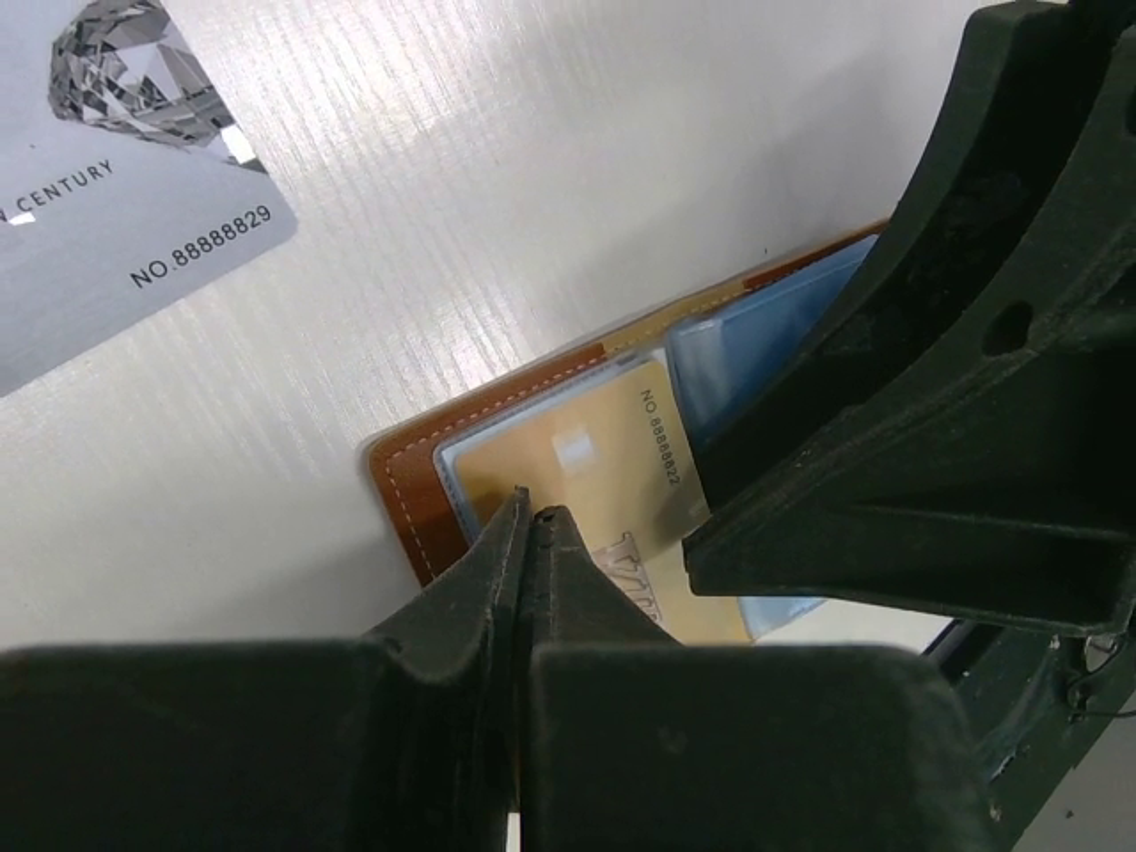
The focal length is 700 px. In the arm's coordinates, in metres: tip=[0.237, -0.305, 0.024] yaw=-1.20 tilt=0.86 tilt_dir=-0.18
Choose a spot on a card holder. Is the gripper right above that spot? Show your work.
Card holder: at (400, 460)
Where the gripper would land: (521, 510)
Offset right in the picture ≈ -0.028 m
Offset up in the picture ≈ 0.015 m
Picture right, in the arm's axes = (cos(yaw), sin(yaw)) = (cos(-1.20), sin(-1.20)) = (0.362, -0.932)
Picture up, in the arm's axes = (-sin(yaw), cos(yaw)) = (0.932, 0.362)
Move = offset right · picture right + offset up · picture up = -0.028 · (0.362, -0.932) + 0.015 · (0.932, 0.362) = (0.004, 0.032) m
Goal = tip + move = (0.237, -0.305) + (0.004, 0.032) = (0.241, -0.273) m
Distance to move = √(0.004² + 0.032²) = 0.032 m
Lined up (within 0.02 m)? 0.032 ≥ 0.02, so no
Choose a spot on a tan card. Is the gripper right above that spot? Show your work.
Tan card: at (606, 453)
Where the gripper would land: (521, 510)
Offset right in the picture ≈ 0.018 m
Offset up in the picture ≈ 0.012 m
Picture right, in the arm's axes = (cos(yaw), sin(yaw)) = (cos(-1.20), sin(-1.20)) = (0.362, -0.932)
Picture up, in the arm's axes = (-sin(yaw), cos(yaw)) = (0.932, 0.362)
Move = offset right · picture right + offset up · picture up = 0.018 · (0.362, -0.932) + 0.012 · (0.932, 0.362) = (0.018, -0.012) m
Goal = tip + move = (0.237, -0.305) + (0.018, -0.012) = (0.255, -0.317) m
Distance to move = √(0.018² + (-0.012)²) = 0.022 m
Lined up (within 0.02 m)? 0.022 ≥ 0.02, so no
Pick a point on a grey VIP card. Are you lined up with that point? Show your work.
Grey VIP card: at (139, 196)
Where the gripper would land: (521, 510)
Offset right in the picture ≈ -0.069 m
Offset up in the picture ≈ 0.063 m
Picture right, in the arm's axes = (cos(yaw), sin(yaw)) = (cos(-1.20), sin(-1.20)) = (0.362, -0.932)
Picture up, in the arm's axes = (-sin(yaw), cos(yaw)) = (0.932, 0.362)
Move = offset right · picture right + offset up · picture up = -0.069 · (0.362, -0.932) + 0.063 · (0.932, 0.362) = (0.034, 0.087) m
Goal = tip + move = (0.237, -0.305) + (0.034, 0.087) = (0.271, -0.218) m
Distance to move = √(0.034² + 0.087²) = 0.093 m
Lined up (within 0.02 m)? 0.093 ≥ 0.02, so no
